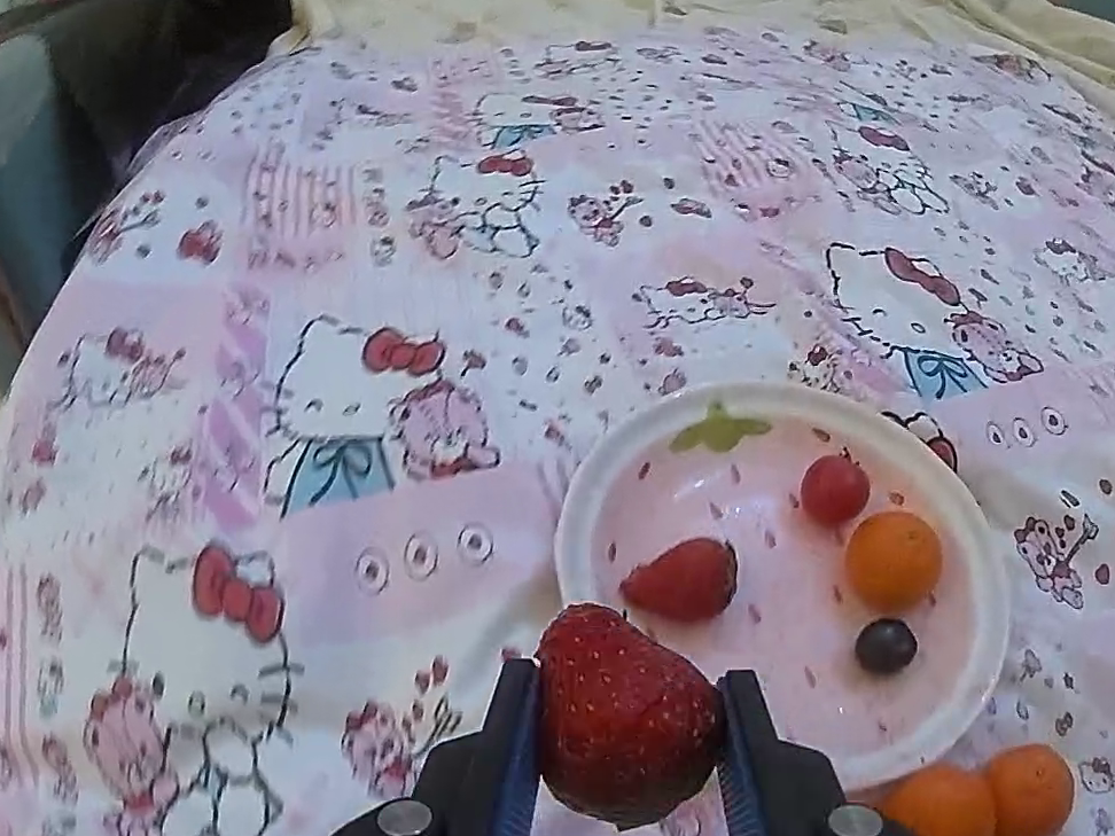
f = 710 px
| the red strawberry at (x=688, y=583) width (real) | 1.2 inches |
| length (the red strawberry at (x=688, y=583)) | 1.8 inches |
| closer to viewer the plate vs the orange at (x=893, y=552) | the orange |
